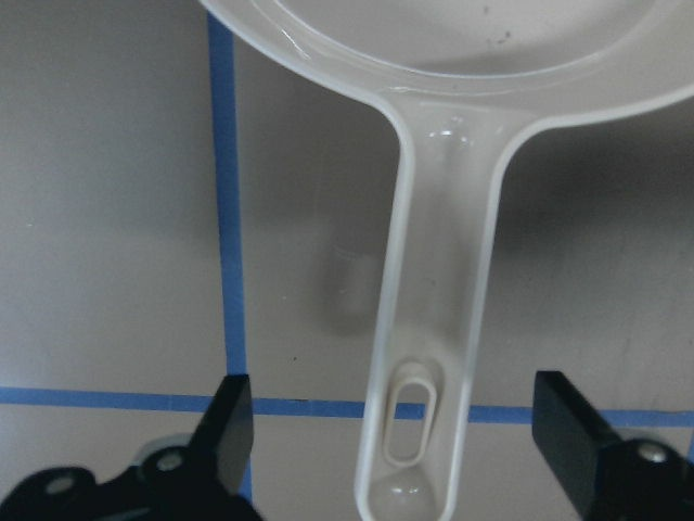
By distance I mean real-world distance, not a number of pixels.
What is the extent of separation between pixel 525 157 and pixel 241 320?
14.7 cm

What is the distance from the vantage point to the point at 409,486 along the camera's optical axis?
0.16m

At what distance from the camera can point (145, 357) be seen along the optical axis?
0.811 feet

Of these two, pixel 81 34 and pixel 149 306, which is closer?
pixel 81 34

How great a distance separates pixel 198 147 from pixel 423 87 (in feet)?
0.31

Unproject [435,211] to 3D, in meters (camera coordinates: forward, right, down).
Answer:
(0.149, 0.023, -0.014)

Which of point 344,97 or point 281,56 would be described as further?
point 344,97

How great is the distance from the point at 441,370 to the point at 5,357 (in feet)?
0.72

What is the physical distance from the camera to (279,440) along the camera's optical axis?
0.26m

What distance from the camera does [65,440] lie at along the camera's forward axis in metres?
0.26

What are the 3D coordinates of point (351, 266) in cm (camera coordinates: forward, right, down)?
(23.0, -0.2, 0.3)

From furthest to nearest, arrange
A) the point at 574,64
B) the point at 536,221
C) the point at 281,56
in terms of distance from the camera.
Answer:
1. the point at 536,221
2. the point at 574,64
3. the point at 281,56

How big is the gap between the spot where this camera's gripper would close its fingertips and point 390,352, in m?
0.01

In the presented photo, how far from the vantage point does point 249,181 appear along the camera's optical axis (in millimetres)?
218

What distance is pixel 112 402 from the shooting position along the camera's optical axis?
0.26 meters

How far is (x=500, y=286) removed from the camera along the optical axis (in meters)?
0.23

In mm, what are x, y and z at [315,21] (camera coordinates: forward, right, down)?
(191, -15, -90)

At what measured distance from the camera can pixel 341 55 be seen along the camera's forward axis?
0.630 ft

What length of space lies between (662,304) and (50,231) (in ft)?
0.92

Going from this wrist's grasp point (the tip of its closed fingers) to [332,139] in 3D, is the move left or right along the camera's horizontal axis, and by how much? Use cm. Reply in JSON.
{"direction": "left", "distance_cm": 2.1}

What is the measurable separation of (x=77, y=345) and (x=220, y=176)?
0.11 meters

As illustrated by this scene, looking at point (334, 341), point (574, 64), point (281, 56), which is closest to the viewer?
point (281, 56)

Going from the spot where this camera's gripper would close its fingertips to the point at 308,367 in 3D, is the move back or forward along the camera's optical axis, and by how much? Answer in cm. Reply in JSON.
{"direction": "forward", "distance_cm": 8.9}

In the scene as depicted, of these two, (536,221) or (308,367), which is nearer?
(536,221)

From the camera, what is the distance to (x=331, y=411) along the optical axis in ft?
0.84

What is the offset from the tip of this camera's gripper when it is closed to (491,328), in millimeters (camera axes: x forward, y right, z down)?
(80, 53, -6)

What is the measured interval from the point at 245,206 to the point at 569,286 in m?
0.15
